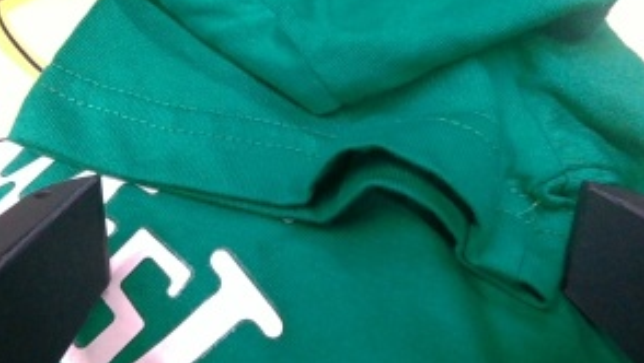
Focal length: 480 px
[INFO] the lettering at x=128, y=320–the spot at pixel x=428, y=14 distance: 3 inches
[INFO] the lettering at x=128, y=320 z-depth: 3 inches
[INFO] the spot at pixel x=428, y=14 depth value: 4 inches
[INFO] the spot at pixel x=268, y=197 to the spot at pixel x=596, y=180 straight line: 2 inches
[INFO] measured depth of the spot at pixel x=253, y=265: 3 inches
